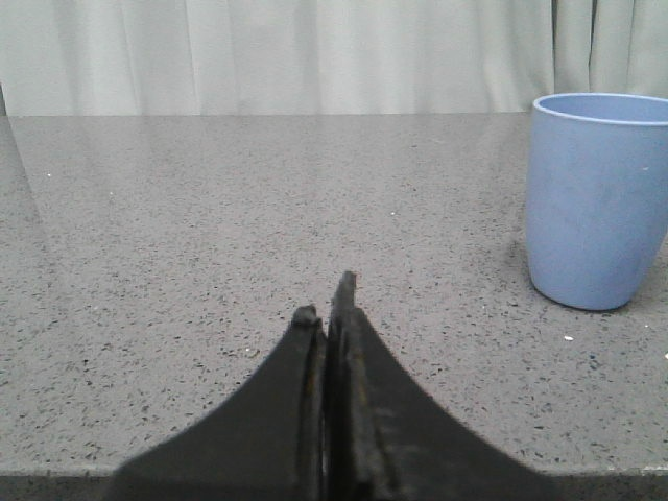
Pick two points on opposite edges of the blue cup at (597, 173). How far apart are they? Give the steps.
Actual size ≈ 12.1 cm
Opposite edges: (597, 93), (597, 309)
Apparent size = 309 - 93 = 216 px
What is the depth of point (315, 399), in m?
0.09
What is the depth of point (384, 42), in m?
0.73
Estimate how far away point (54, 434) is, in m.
0.20
